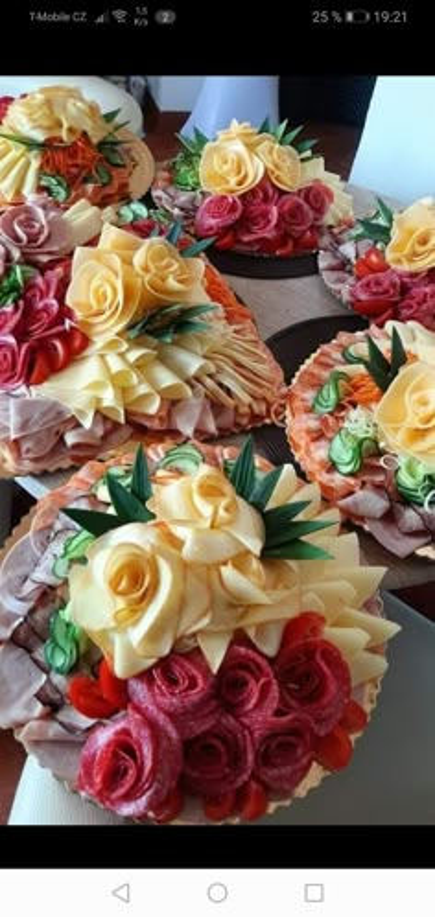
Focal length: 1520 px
For the cheese rose located at (137,595), the width is 0.11 m.
Of the cheese rose located at (137,595) and the leaf-shaped garnish located at (382,363), the shallower in depth is the cheese rose.
The span of the red salami rose located at (131,763) from edge to edge is 0.08 m.
The 3D distance between the cheese rose located at (137,595) and the leaf-shaped garnish located at (382,363) comes to 0.45 m.
